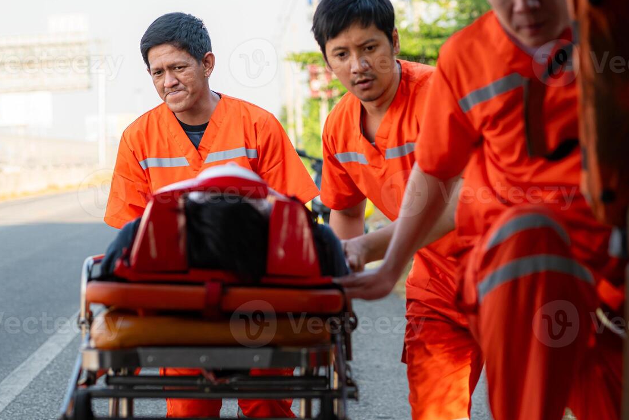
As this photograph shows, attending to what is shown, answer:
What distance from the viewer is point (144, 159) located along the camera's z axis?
3.62 m

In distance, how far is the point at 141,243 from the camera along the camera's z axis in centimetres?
207

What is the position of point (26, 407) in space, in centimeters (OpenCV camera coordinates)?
(-164, 112, 516)

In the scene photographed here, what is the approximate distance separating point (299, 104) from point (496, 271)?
1502 inches

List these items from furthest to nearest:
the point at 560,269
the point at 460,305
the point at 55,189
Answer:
the point at 55,189 → the point at 460,305 → the point at 560,269

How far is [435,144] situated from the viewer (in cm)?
235

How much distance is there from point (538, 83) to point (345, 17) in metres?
1.33

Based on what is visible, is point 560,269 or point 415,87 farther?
point 415,87

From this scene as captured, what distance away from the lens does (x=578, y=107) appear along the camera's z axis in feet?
6.45

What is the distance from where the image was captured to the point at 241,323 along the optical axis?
2076mm

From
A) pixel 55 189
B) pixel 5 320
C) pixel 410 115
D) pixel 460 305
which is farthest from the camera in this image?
pixel 55 189

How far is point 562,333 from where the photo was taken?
1.78 m

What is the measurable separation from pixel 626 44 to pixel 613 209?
30cm

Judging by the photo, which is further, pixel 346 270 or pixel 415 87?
pixel 415 87

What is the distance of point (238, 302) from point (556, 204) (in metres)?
0.73

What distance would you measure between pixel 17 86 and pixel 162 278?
51.9 m

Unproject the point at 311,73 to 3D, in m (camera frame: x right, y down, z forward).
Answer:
(-0.05, -2.22, 14.91)

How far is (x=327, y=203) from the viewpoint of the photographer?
3.67 metres

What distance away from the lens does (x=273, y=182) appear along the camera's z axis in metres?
3.66

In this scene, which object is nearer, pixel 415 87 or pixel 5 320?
pixel 415 87

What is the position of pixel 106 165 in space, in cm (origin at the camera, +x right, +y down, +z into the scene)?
(-1523, -325, 6635)

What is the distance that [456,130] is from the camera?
2.31 meters

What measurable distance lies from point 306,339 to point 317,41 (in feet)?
5.19
